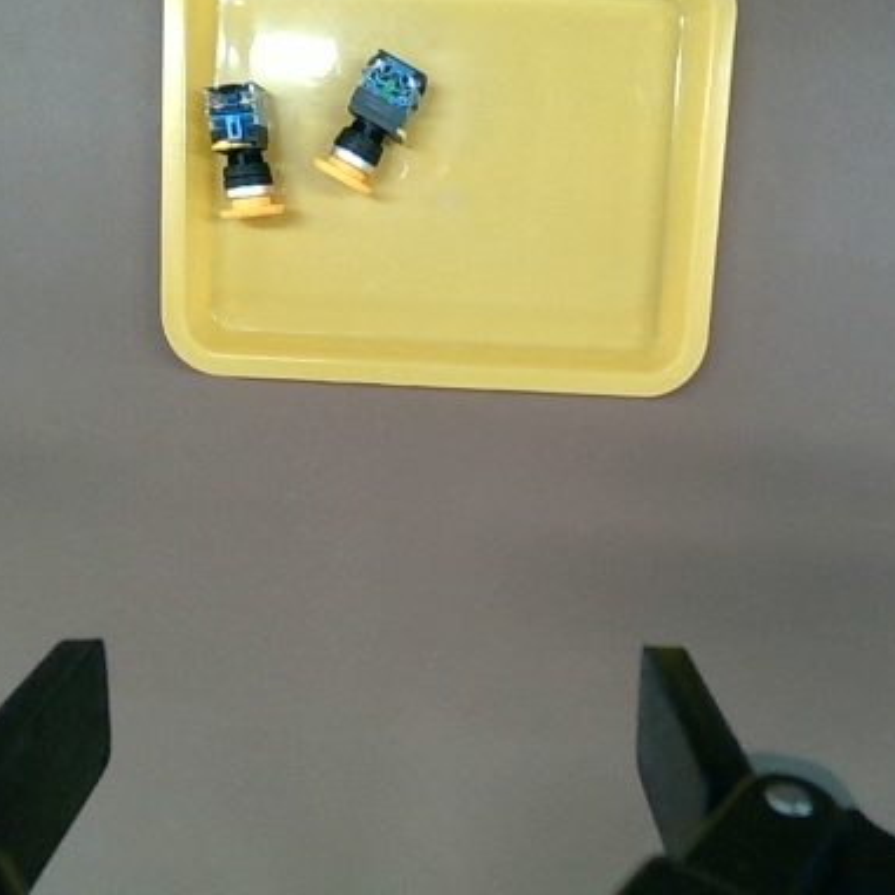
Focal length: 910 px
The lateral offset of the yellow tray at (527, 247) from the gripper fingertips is 3 inches right.
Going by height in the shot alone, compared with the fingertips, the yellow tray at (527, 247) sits higher.
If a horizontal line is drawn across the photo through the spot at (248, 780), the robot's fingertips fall above it.
